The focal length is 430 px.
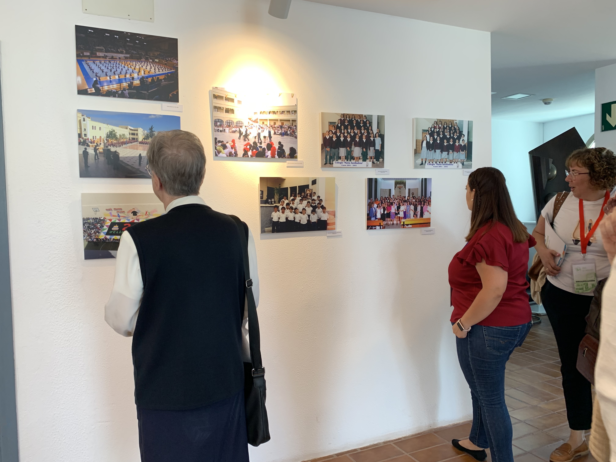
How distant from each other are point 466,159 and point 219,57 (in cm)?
185

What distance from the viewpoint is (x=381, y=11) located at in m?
2.76

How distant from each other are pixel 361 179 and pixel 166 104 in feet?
4.11

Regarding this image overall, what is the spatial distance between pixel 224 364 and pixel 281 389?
127 cm

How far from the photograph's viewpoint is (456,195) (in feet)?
10.2

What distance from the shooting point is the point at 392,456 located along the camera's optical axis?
2684 millimetres

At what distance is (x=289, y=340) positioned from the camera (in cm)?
262

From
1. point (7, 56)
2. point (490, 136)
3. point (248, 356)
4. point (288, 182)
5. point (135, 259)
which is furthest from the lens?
point (490, 136)

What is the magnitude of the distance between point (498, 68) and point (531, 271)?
8.14 feet

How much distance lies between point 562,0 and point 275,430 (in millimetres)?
3243

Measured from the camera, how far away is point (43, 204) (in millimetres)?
2061

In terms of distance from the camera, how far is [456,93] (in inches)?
121

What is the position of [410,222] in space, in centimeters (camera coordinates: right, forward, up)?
(70, 295, 6)

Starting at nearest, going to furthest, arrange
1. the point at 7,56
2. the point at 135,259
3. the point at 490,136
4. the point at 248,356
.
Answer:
the point at 135,259 → the point at 248,356 → the point at 7,56 → the point at 490,136

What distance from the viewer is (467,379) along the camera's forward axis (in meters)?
2.36

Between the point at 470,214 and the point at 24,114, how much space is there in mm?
2849

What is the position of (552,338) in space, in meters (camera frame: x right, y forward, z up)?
(2.94, 5.17, -1.29)

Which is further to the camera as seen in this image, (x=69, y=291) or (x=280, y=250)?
(x=280, y=250)

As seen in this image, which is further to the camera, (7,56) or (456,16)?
(456,16)

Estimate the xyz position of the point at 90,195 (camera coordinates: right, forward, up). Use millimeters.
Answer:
(-1071, 2119, 174)

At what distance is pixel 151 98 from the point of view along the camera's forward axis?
224 cm

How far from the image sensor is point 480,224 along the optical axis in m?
2.22

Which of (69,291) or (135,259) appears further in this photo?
(69,291)
